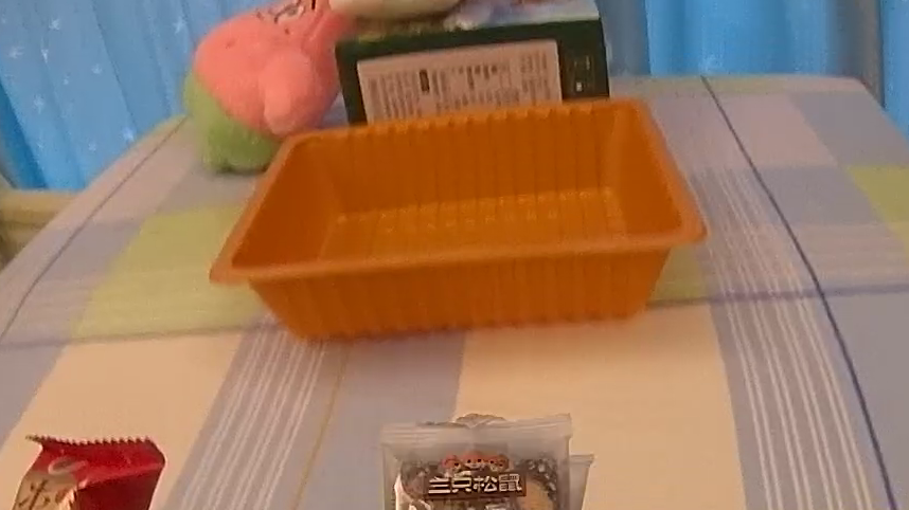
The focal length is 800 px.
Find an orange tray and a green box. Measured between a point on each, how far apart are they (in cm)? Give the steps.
Orange tray: at (523, 213), depth ≈ 57.5 cm
Green box: at (518, 46), depth ≈ 55.6 cm
Gap across the image ≈ 12.6 cm
Depth gap = 57.5 - 55.6 = 1.9 cm
Distance = √(gap across the image² + depth gap²) = √(12.6² + 1.9²) = 12.7 cm
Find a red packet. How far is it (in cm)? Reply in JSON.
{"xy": [76, 480], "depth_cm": 18.0}
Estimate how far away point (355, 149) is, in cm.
58.3
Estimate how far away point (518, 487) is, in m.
0.148
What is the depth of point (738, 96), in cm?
71.9
